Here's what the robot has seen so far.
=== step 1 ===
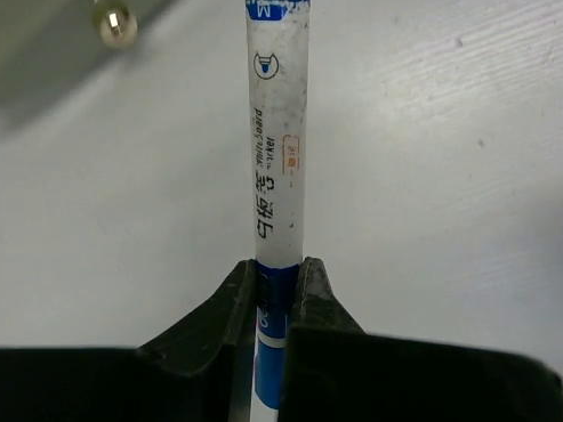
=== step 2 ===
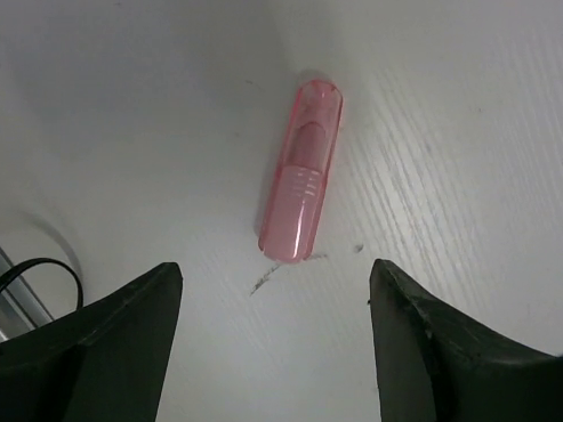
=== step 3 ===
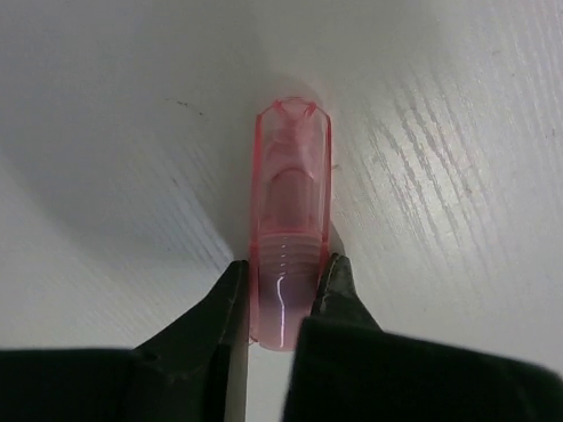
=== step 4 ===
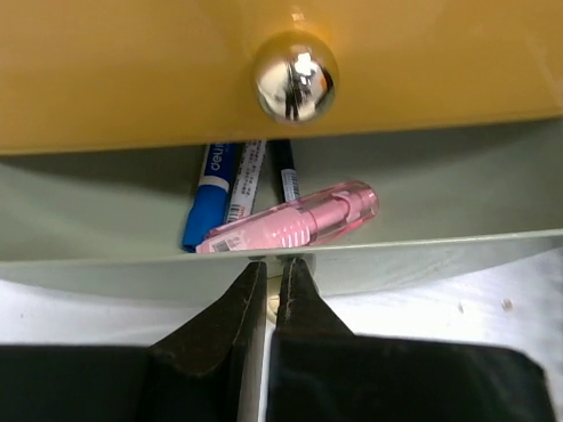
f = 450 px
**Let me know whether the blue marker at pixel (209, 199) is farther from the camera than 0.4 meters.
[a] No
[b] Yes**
a

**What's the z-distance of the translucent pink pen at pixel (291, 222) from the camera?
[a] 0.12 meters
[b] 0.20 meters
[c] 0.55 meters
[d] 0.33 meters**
b

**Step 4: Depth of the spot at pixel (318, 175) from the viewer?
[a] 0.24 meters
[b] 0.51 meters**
a

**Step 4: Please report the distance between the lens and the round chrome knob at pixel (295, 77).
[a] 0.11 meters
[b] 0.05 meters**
a

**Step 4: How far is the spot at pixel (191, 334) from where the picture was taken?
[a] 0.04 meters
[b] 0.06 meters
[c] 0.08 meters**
c

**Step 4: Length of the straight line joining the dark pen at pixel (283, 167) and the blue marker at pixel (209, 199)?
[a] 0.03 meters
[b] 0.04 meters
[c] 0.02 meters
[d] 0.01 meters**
b

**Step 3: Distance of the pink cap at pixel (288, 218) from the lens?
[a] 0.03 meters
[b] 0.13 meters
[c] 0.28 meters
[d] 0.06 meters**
b

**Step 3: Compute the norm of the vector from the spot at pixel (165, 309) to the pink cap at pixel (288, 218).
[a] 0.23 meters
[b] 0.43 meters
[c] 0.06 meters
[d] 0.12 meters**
c

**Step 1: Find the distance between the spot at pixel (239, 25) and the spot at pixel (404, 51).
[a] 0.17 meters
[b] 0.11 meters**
b

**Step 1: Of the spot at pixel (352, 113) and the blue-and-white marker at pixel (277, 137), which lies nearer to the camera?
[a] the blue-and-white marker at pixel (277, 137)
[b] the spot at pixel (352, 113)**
a

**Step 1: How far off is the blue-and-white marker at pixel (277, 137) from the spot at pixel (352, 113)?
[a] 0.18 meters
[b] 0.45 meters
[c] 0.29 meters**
a

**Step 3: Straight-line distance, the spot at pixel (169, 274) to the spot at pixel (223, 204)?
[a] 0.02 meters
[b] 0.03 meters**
b

